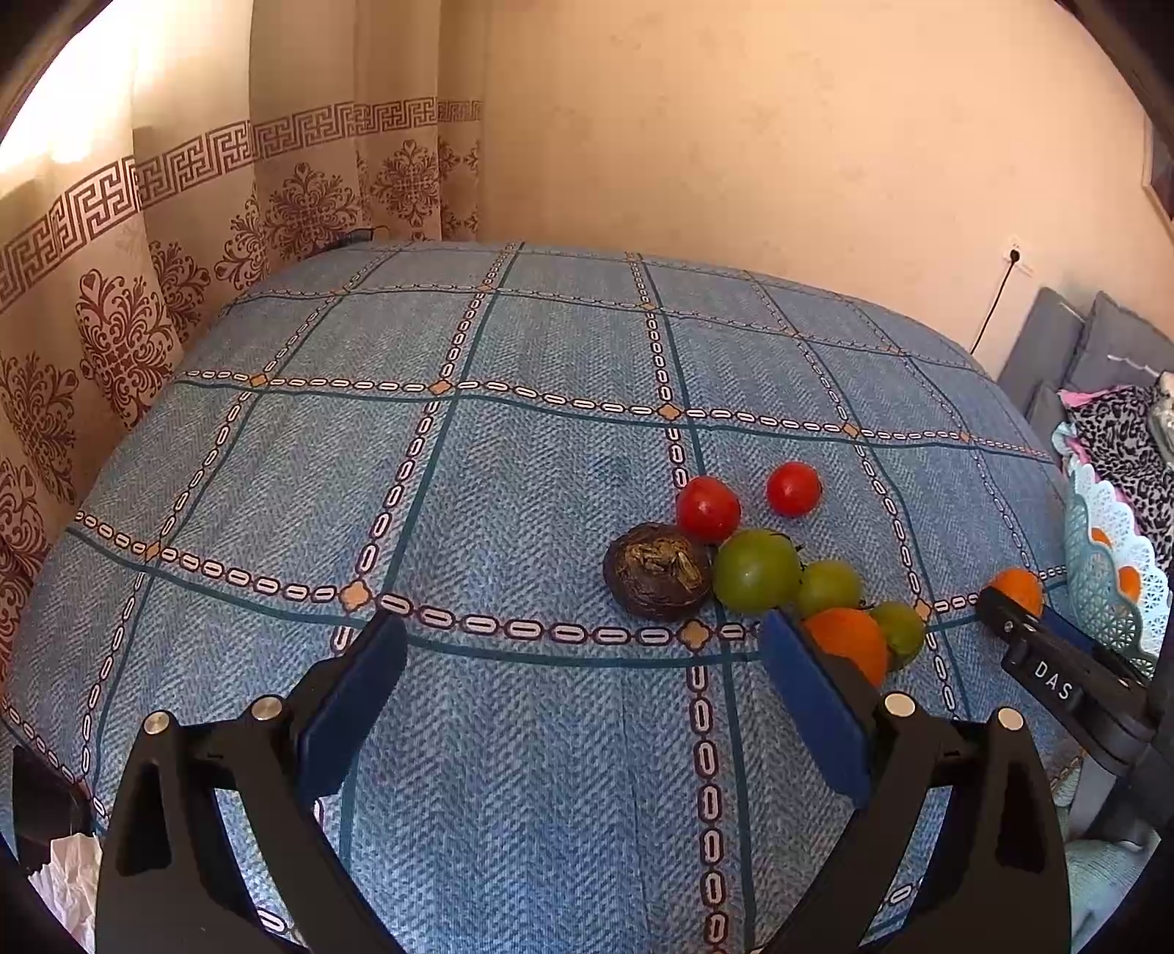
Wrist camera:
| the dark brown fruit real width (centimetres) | 4.0 |
